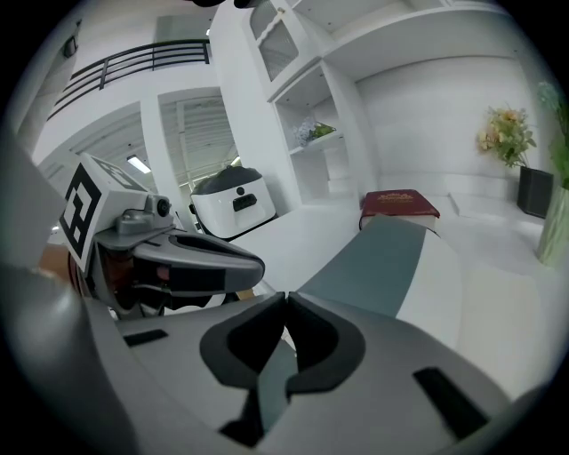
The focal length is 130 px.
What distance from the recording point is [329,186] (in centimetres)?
71.4

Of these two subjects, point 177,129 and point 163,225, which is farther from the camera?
point 177,129

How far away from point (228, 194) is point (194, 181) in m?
4.870

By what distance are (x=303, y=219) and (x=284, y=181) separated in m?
0.690

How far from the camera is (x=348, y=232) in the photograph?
0.990 ft

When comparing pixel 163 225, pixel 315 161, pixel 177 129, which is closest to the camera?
pixel 163 225

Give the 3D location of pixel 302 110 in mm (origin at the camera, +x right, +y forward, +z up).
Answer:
(77, 531, 579)

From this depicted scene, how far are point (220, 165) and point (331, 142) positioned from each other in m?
5.257

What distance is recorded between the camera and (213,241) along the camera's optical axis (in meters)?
0.126

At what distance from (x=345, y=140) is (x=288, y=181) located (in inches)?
27.46

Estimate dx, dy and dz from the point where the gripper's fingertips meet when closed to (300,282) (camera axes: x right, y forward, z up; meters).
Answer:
(0.029, 0.099, -0.032)

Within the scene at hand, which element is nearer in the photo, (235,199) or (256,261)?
(256,261)

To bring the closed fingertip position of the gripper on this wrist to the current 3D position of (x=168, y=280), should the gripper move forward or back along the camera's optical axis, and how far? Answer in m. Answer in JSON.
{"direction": "back", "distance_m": 0.033}

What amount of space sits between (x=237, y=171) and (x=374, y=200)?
0.804m

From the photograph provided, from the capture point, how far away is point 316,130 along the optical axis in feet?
1.368

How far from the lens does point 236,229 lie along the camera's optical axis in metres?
0.821

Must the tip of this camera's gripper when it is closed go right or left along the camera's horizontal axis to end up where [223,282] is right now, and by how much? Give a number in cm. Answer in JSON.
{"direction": "left", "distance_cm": 4.2}

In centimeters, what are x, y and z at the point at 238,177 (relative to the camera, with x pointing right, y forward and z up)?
(-31.1, 80.9, 33.3)

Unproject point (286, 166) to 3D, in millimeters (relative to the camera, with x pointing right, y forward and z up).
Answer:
(-2, 944, 462)

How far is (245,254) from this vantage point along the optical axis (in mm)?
120

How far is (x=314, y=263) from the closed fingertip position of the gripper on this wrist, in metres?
0.144

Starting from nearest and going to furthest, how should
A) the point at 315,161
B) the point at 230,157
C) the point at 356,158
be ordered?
the point at 356,158
the point at 315,161
the point at 230,157

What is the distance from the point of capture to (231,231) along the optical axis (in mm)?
804

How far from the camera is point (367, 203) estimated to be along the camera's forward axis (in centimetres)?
31.5

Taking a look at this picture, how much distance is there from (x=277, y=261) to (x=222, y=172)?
0.741m

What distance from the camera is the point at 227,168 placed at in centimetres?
77.7

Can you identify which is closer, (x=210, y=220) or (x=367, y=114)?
(x=367, y=114)
